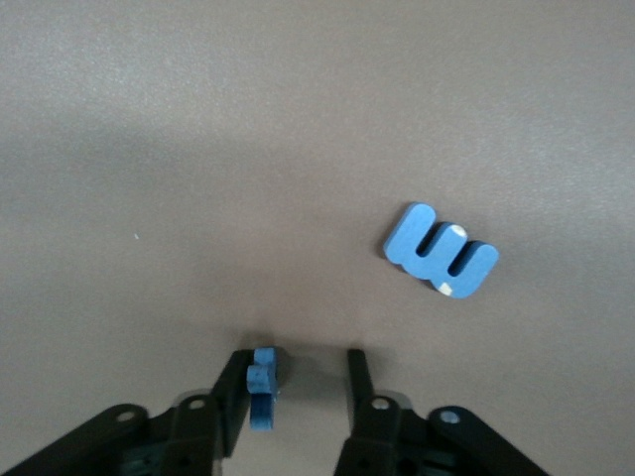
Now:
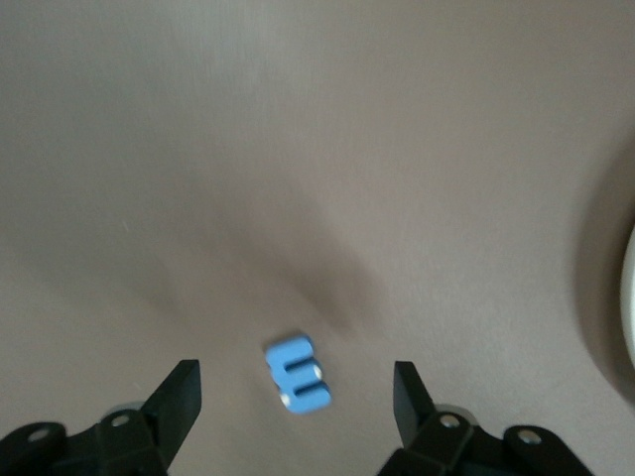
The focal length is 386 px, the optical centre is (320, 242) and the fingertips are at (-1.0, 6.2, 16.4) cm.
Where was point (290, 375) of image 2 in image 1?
[427, 256]
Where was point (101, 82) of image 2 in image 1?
out of view
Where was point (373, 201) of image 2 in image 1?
out of view
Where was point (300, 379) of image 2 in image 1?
[443, 253]
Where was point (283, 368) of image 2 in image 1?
[414, 254]
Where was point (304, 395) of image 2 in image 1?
[461, 267]
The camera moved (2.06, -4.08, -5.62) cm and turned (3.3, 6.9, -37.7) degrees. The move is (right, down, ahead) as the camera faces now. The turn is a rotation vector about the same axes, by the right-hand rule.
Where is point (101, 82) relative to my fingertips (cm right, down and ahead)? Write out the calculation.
Match in image 1: out of view, so can't triangulate
Depth by eye ≈ 18.6 cm
Right of the camera ≈ -10.7 cm
Down from the camera ≈ -7.8 cm
From the fingertips = (right, down, depth) − fingertips = (-10.7, -7.8, 18.6) − (-1.0, 6.2, 16.4) = (-9.7, -14.0, 2.2) cm
Would the fingertips close on that exact spot? no
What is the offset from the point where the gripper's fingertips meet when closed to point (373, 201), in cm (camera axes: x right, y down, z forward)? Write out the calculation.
Match in image 1: out of view, so can't triangulate
Depth by eye ≈ 19.3 cm
Right of the camera = (x − centre x) × depth ÷ focal length = (373 − 320) × 19.3 ÷ 386 = 2.7 cm
Down from the camera = (y − centre y) × depth ÷ focal length = (201 − 242) × 19.3 ÷ 386 = -2.1 cm
From the fingertips = (right, down, depth) − fingertips = (2.7, -2.1, 19.3) − (-1.0, 6.2, 16.4) = (3.7, -8.3, 2.9) cm
Would the fingertips close on that exact spot? no
